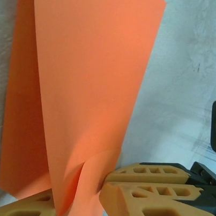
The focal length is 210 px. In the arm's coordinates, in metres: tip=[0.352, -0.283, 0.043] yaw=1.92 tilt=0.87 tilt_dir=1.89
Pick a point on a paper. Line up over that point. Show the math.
Paper: at (90, 77)
Where the gripper would land: (60, 175)
Gap right in the image ≈ 0.027 m
Gap up in the image ≈ 0.043 m
Image right, in the arm's axes = (cos(yaw), sin(yaw)) = (cos(1.92), sin(1.92)) = (-0.342, 0.940)
Image up, in the arm's axes = (-sin(yaw), cos(yaw)) = (-0.940, -0.342)
Move = gap right · image right + gap up · image up = 0.027 · (-0.342, 0.940) + 0.043 · (-0.940, -0.342) = (-0.050, 0.011) m
Target = tip + move = (0.352, -0.283) + (-0.050, 0.011) = (0.302, -0.272) m
Length of the move = √((-0.050)² + 0.011²) = 0.051 m
Lined up before moving (within 0.02 m)? 0.051 ≥ 0.02, so no
